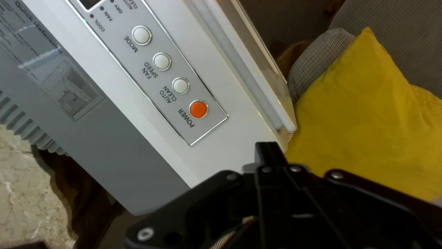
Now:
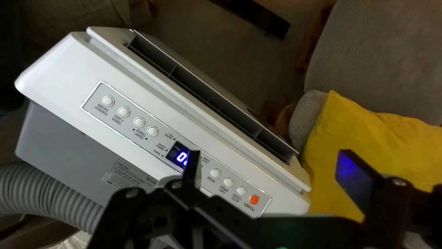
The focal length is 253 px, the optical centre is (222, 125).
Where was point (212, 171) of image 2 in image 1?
[136, 29]
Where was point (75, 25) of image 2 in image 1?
out of view
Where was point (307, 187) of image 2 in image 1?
[290, 124]
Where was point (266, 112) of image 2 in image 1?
hidden
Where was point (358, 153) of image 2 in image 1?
[366, 121]
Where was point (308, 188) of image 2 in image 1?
[292, 127]
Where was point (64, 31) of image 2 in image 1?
out of view
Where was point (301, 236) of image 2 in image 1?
on the gripper
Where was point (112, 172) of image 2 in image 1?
out of view
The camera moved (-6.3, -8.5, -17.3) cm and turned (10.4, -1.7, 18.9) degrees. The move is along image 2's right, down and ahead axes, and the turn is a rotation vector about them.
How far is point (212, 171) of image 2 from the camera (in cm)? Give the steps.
Match in image 1: (136, 29)
Lens distortion: small
Corrected for the turn = (136, 29) rotated by (-10.4, 1.7, -18.9) degrees = (130, 108)
Shift in x = 130 − 212 = -82 px
Pixels from centre = 130 − 222 = -92 px
Depth = (focal length × move right − pixels from centre × move ahead) ÷ shift = (253 × (-6.3) − (-92) × (-17.3)) ÷ (-82) = (-1593.9 − 1591.6) ÷ (-82) = -3185.5 ÷ (-82) = 38.8 cm
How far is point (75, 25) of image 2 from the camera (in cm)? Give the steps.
Match in image 1: out of view, so can't triangulate
Depth ≈ 47.6 cm
